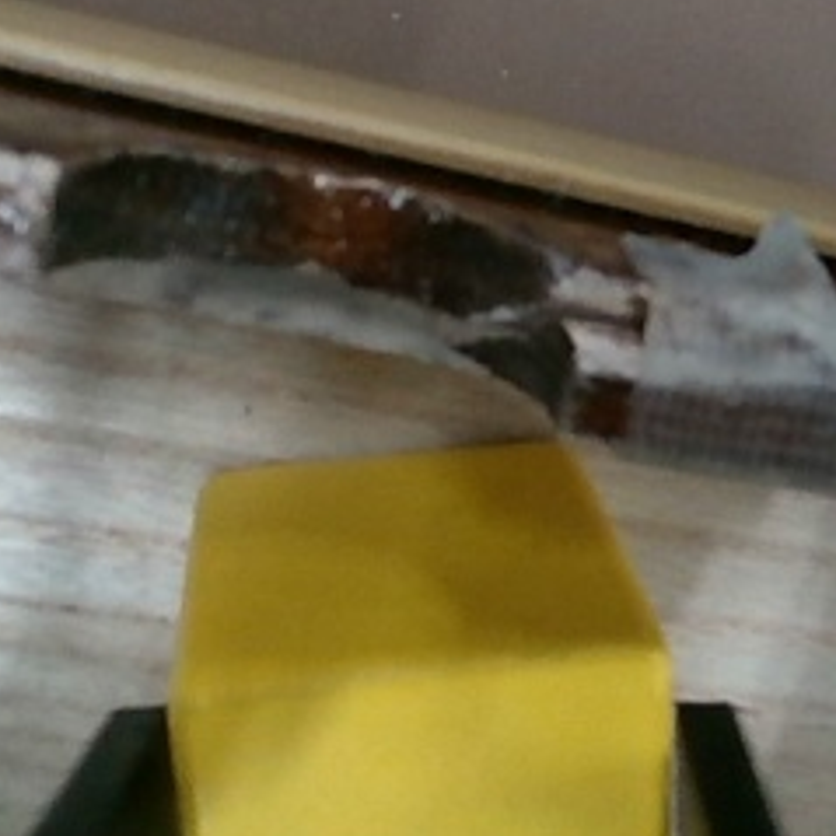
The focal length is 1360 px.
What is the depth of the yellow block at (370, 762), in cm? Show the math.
Real size ≈ 4.8 cm
Edges: (177, 780), (672, 735)
Size in the image = √((672 - 177)² + (780 - 735)²) = 497 px
Distance = focal length · real size / size in the image = 1360 · 4.8 / 497 = 13.1 cm
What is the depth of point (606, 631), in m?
0.134
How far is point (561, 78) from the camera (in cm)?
28.1
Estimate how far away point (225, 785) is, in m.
0.129
